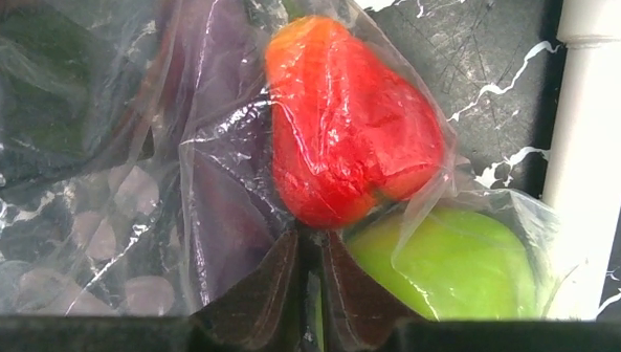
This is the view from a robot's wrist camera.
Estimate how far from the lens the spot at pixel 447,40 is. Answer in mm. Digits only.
179
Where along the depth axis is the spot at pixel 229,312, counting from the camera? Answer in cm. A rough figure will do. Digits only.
8
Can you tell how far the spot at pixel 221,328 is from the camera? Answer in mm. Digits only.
73
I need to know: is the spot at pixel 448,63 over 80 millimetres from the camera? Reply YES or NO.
YES.
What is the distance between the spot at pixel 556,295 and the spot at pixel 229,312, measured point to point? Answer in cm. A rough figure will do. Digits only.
13
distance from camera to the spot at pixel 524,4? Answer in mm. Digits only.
170
